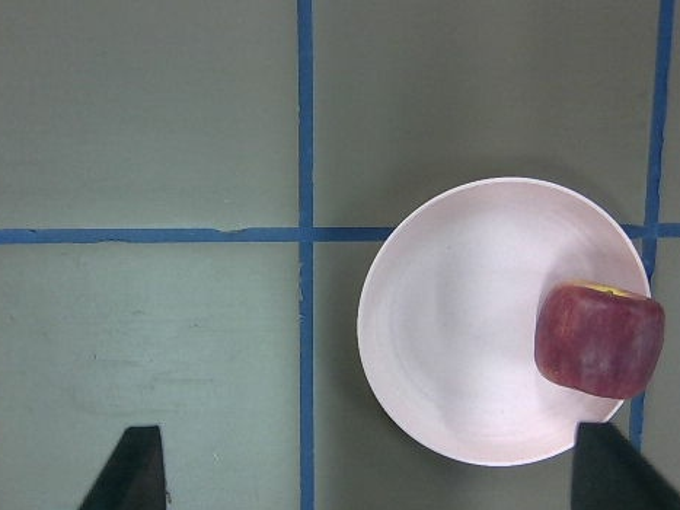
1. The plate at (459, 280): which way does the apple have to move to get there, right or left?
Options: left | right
left
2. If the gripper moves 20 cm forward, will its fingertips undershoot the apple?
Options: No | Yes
Yes
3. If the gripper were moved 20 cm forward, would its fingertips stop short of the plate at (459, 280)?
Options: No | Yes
Yes
